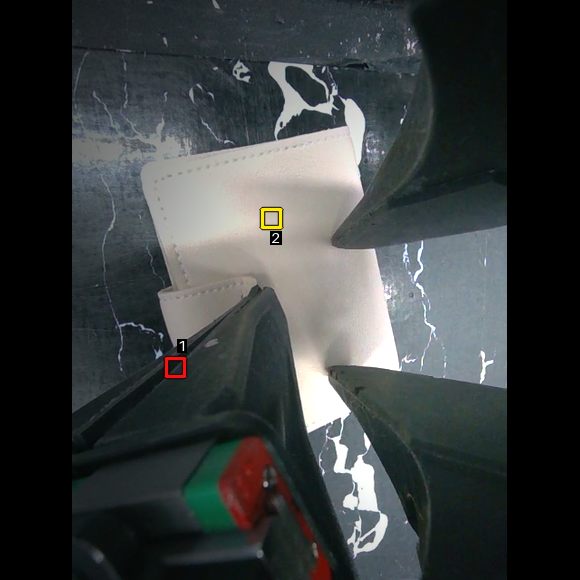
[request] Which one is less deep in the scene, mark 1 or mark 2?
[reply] mark 1
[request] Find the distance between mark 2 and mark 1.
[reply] 6.8 centimetres
